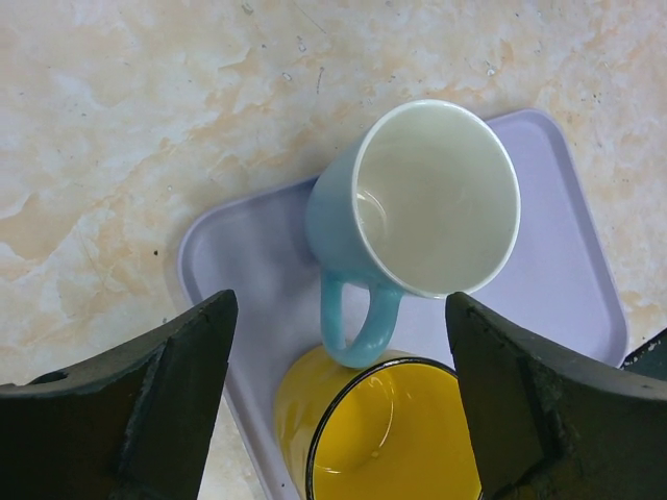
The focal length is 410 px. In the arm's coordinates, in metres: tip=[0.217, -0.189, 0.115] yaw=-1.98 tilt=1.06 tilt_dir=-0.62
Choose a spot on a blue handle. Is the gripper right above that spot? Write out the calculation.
Blue handle: pixel (371, 341)
Spot straight below the gripper: (286, 306)
Error right in the image ≈ 0.016 m
Error up in the image ≈ -0.015 m
Image right, in the arm's axes = (cos(yaw), sin(yaw)) = (cos(-1.98), sin(-1.98)) = (-0.398, -0.917)
Image up, in the arm's axes = (-sin(yaw), cos(yaw)) = (0.917, -0.398)
Move = error right × image right + error up × image up = 0.016 × (-0.398, -0.917) + (-0.015) × (0.917, -0.398) = (-0.020, -0.009) m
Goal = tip + move = (0.217, -0.189) + (-0.020, -0.009) = (0.197, -0.198) m
Distance to move = √((-0.020)² + (-0.009)²) = 0.022 m
Lined up (within 0.02 m)? 0.022 ≥ 0.02, so no
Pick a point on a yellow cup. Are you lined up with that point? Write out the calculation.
Yellow cup: pixel (378, 431)
Spot straight below the gripper: (286, 306)
Error right in the image ≈ 0.055 m
Error up in the image ≈ -0.075 m
Image right, in the arm's axes = (cos(yaw), sin(yaw)) = (cos(-1.98), sin(-1.98)) = (-0.398, -0.917)
Image up, in the arm's axes = (-sin(yaw), cos(yaw)) = (0.917, -0.398)
Move = error right × image right + error up × image up = 0.055 × (-0.398, -0.917) + (-0.075) × (0.917, -0.398) = (-0.091, -0.021) m
Goal = tip + move = (0.217, -0.189) + (-0.091, -0.021) = (0.126, -0.210) m
Distance to move = √((-0.091)² + (-0.021)²) = 0.093 m
Lined up (within 0.02 m)? 0.093 ≥ 0.02, so no
